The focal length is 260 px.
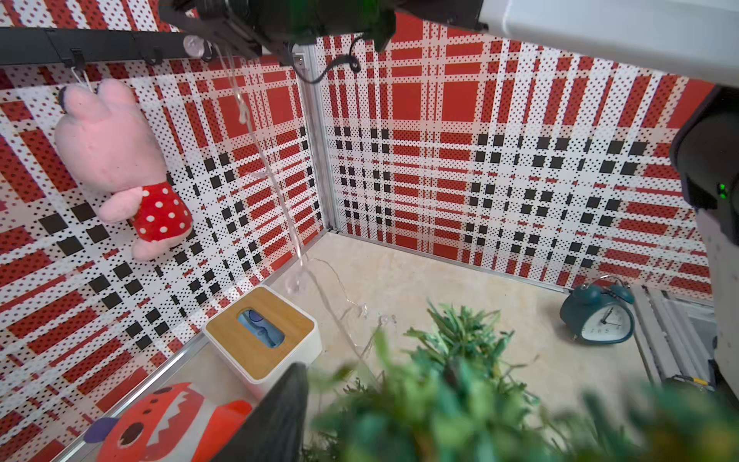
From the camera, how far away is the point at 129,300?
433 millimetres

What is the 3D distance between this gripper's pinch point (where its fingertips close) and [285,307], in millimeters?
424

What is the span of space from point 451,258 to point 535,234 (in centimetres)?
21.2

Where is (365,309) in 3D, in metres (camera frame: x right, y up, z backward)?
(-0.015, -0.157, -0.538)

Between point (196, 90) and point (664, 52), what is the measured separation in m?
0.572

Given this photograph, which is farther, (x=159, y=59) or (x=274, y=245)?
(x=274, y=245)

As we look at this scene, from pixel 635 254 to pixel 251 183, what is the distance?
2.686 feet

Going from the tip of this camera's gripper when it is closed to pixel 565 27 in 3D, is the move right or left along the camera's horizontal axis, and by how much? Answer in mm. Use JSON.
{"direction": "right", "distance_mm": 115}

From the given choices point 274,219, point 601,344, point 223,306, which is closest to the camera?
point 601,344

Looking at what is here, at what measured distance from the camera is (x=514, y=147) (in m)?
0.526

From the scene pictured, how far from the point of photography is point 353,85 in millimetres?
615

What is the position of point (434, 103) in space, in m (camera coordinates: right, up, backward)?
(0.131, 0.249, -0.555)

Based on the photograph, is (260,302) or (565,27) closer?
(565,27)

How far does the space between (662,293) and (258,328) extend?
0.784m

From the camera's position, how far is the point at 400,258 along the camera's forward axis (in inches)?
26.15

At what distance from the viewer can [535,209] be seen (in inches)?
22.20

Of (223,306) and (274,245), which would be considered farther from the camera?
(274,245)

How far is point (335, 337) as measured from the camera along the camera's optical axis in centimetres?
48.8

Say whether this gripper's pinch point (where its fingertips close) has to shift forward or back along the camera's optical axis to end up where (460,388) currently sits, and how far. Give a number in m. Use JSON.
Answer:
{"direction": "back", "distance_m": 0.021}

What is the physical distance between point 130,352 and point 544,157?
2.730 ft

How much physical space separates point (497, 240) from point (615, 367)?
0.986ft

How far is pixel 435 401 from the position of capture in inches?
2.88

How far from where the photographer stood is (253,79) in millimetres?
534

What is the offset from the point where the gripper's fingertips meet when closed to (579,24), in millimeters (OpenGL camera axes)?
(122, 164, -59)

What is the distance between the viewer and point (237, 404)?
38.1 centimetres

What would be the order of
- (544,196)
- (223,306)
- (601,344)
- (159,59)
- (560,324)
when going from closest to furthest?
1. (159,59)
2. (601,344)
3. (560,324)
4. (544,196)
5. (223,306)

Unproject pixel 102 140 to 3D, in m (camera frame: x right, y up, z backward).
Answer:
(-0.299, 0.090, -0.286)
